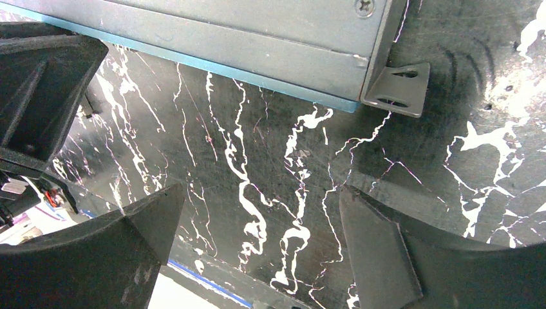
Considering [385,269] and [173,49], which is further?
[173,49]

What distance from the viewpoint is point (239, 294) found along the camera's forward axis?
0.34 meters

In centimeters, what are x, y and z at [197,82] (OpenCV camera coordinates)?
(-5.1, -5.1, 18.9)

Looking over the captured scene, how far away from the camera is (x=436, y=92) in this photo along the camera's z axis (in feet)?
0.40

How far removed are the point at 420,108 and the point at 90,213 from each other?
20.50 inches

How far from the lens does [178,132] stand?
9.04 inches

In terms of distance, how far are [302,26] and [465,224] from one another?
0.14m

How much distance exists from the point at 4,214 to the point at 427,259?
62.1cm

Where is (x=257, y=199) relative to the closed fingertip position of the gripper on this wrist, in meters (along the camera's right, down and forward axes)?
(-0.005, 0.016, 0.075)

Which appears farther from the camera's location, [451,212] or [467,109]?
[451,212]

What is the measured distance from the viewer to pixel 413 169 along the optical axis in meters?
0.15

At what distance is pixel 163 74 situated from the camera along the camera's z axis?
202mm

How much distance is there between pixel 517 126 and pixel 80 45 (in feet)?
0.72

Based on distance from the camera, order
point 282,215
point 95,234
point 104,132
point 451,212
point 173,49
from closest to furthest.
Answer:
point 95,234, point 173,49, point 451,212, point 282,215, point 104,132

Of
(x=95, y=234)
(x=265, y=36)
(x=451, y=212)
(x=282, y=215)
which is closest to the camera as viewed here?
(x=95, y=234)

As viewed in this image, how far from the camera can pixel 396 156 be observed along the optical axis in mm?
148

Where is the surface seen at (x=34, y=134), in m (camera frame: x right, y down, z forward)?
(-0.132, -0.012, 0.152)

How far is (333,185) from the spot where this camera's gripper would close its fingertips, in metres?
0.06

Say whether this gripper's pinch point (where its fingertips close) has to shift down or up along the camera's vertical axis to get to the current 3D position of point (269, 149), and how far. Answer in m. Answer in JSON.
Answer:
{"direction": "up", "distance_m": 0.023}

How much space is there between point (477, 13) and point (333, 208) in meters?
0.13

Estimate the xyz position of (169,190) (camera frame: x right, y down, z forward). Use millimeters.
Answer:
(-49, 16, 132)

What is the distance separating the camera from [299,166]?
18.5 centimetres

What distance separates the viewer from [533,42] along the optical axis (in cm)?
10.0

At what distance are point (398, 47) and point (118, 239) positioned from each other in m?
0.13

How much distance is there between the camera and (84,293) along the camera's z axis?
7.1 centimetres

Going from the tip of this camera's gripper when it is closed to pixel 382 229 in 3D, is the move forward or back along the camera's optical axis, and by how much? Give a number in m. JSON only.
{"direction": "back", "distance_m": 0.058}

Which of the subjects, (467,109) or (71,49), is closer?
(467,109)
